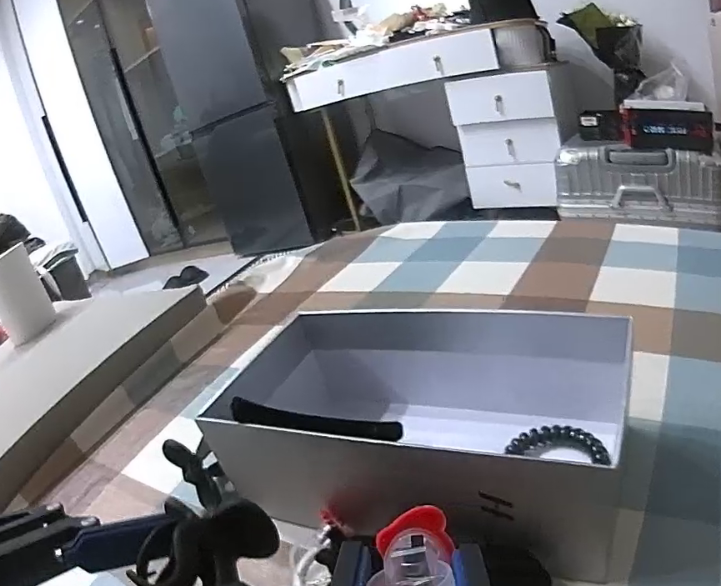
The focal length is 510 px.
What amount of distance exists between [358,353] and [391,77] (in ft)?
5.148

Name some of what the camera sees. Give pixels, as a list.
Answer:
- black band (315, 419)
- black coiled hair tie (557, 438)

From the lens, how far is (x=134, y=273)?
2983mm

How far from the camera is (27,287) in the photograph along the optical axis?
0.584 metres

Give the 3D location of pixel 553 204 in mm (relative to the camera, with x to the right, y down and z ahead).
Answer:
(622, -316, 1609)

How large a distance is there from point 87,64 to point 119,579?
116.24 inches

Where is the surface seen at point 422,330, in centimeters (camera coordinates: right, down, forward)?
(3.2, 1.9, 26.6)

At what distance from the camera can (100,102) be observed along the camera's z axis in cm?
247.1

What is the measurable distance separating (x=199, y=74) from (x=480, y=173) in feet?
4.083

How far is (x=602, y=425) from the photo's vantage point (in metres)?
0.228

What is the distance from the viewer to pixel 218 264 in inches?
95.59

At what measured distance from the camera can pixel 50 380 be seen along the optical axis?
1.342 feet

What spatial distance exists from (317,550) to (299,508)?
0.024 meters

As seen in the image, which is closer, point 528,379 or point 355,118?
point 528,379

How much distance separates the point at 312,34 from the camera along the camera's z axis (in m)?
2.117

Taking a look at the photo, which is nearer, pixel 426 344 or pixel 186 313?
pixel 426 344

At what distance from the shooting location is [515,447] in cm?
22.7
